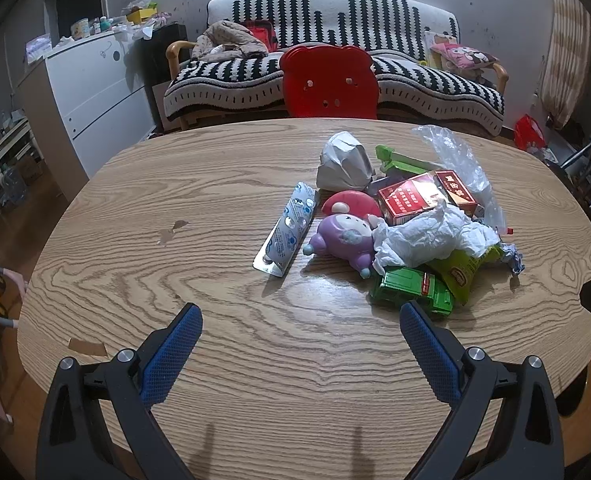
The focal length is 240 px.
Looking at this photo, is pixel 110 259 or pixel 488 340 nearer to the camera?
pixel 488 340

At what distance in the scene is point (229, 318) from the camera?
0.195 metres

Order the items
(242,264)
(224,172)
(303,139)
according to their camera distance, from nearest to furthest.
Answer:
1. (242,264)
2. (224,172)
3. (303,139)

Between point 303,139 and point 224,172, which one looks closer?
point 224,172

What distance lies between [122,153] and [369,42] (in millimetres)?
1377

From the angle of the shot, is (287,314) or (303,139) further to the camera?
(303,139)

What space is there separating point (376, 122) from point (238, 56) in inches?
34.82

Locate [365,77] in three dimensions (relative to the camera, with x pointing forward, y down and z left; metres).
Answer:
(0.645, -0.535, -0.230)

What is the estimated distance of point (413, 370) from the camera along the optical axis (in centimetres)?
15.8

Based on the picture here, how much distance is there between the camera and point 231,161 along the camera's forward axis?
35.0 cm

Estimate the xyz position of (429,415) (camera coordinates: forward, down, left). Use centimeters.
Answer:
(13.1, 13.8, -10.4)

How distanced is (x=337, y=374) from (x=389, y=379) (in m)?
0.042

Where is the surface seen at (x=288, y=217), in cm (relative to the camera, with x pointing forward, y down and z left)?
(23.0, -2.2, 0.6)

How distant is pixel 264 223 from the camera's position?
0.264 metres

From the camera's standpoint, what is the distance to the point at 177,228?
265 mm

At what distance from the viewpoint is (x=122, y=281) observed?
217mm

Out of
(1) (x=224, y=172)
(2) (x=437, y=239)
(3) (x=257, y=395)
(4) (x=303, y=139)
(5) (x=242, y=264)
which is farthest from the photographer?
(4) (x=303, y=139)

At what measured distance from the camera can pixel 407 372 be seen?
158 millimetres

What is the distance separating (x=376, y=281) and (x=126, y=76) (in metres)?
1.657

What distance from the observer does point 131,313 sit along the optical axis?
194 millimetres

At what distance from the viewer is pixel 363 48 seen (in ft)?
3.379

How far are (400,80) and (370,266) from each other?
947 millimetres

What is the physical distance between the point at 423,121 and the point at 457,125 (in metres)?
0.197
